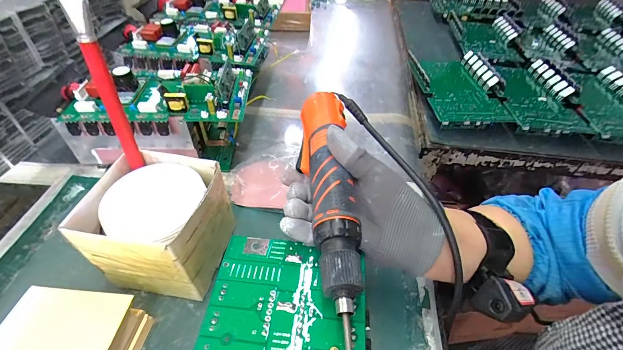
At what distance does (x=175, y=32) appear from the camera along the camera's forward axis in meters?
0.541

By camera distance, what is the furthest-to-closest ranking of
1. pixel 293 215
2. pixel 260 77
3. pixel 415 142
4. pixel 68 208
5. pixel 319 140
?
pixel 260 77
pixel 415 142
pixel 68 208
pixel 319 140
pixel 293 215

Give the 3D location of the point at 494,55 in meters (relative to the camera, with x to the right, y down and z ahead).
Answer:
(0.430, -0.281, 0.745)

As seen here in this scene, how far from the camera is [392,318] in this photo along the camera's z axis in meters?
0.325

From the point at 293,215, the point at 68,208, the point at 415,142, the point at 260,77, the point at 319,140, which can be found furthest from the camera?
the point at 260,77

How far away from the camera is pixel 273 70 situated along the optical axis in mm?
656

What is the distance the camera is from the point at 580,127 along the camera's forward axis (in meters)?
0.523

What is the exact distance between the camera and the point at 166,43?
531 millimetres

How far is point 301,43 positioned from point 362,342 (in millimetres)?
764

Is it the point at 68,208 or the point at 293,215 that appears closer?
the point at 293,215

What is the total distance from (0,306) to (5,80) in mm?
302

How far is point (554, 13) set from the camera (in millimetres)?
987

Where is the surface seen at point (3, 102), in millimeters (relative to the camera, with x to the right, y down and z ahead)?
(-425, -101, 437)

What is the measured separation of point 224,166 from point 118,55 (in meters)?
0.277

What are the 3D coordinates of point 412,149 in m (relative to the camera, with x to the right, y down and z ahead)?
(0.167, -0.042, 0.522)

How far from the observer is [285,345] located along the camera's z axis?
0.230 meters

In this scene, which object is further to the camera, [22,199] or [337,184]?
[22,199]

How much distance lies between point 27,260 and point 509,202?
552 millimetres

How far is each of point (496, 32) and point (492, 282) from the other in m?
0.805

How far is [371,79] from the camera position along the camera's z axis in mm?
654

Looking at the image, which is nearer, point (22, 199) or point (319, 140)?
point (319, 140)

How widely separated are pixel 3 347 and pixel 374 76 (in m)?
0.660

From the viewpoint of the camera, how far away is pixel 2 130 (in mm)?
446
